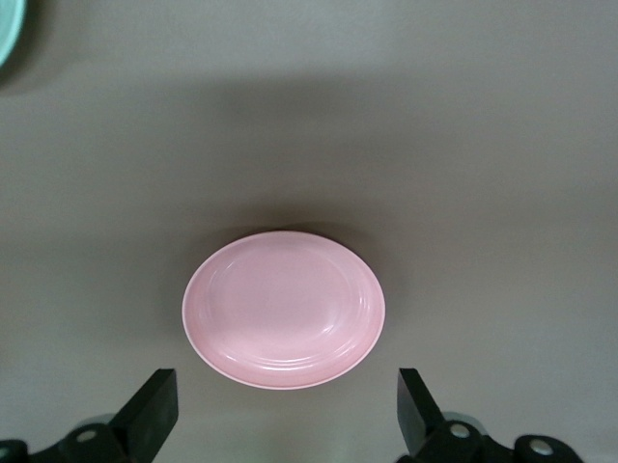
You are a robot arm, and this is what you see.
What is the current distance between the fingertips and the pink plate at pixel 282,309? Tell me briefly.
About 224 millimeters straight-line.

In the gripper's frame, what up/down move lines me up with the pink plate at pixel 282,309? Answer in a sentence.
Move the gripper 33 millimeters down.

